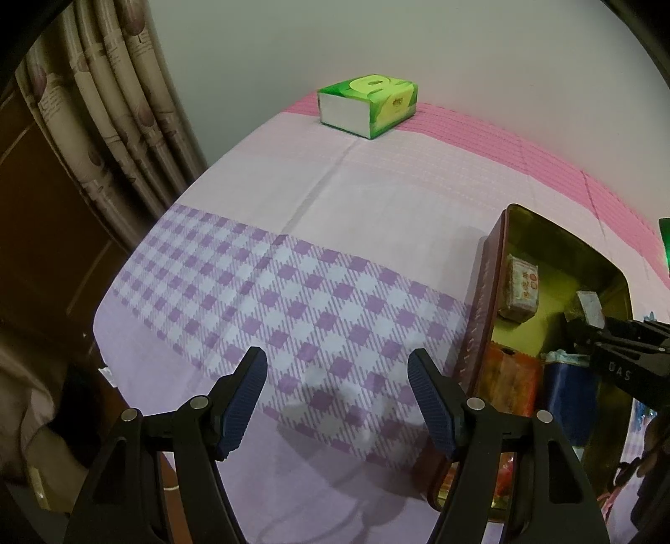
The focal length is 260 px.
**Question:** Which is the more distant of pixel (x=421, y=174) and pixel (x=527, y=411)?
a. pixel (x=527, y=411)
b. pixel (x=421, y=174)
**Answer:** b

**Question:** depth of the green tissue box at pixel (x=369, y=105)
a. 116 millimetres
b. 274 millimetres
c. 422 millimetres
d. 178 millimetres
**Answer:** b

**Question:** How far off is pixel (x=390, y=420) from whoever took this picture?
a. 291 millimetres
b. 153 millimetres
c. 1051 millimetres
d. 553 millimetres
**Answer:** b

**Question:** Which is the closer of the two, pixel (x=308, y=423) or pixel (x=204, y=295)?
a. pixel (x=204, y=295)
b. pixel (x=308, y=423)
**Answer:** b

